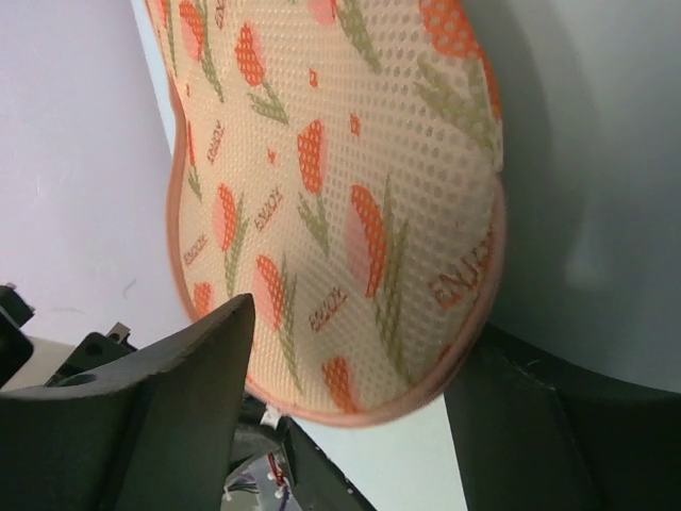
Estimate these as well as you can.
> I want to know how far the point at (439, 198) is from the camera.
9.8 centimeters
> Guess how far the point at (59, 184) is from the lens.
65.6 centimeters
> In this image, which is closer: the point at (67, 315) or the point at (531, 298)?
the point at (531, 298)
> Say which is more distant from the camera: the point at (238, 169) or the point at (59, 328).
the point at (59, 328)
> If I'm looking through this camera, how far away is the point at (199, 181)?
20.4 centimeters
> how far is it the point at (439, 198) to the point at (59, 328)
74.8 centimeters
